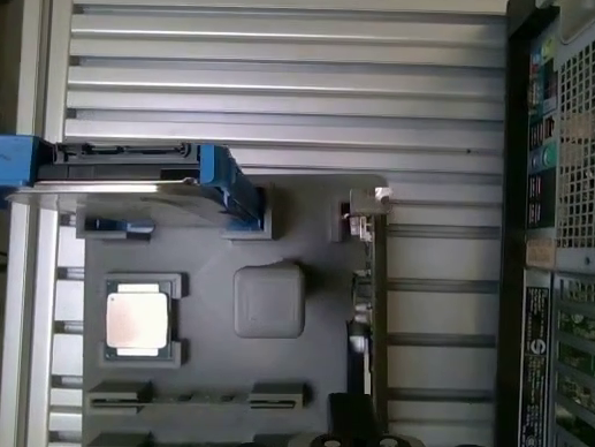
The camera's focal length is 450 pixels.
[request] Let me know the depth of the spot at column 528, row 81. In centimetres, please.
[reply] about 30.8 centimetres
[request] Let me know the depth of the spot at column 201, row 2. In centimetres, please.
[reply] about 34.6 centimetres
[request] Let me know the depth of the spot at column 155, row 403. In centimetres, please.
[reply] about 29.7 centimetres
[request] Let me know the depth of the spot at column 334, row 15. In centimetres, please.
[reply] about 34.1 centimetres
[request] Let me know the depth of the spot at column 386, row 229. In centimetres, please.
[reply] about 32.4 centimetres
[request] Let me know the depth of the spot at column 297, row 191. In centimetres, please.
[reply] about 33.0 centimetres
